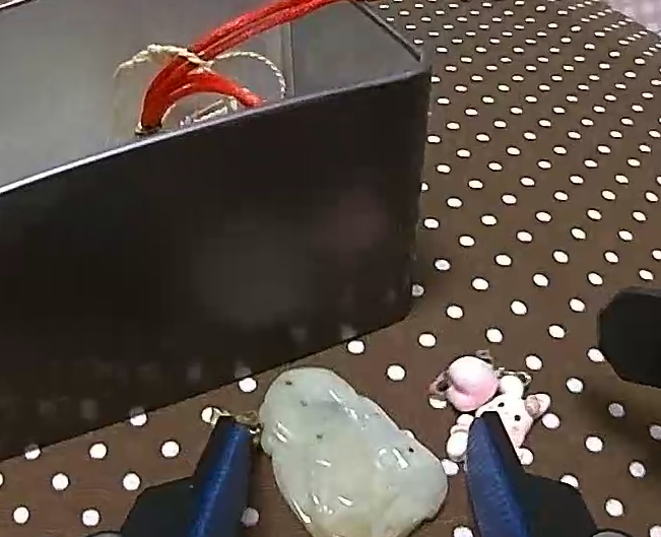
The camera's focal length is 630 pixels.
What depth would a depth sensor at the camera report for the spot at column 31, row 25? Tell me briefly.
150 millimeters or so.
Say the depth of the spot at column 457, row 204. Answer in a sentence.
The depth is 183 millimeters.
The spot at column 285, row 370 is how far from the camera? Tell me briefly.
Around 144 millimeters.
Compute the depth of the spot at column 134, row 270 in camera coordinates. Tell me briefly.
108 millimeters or so.
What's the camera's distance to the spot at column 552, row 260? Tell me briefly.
166 millimeters or so.
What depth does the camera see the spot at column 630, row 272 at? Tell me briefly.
164 millimeters, roughly.
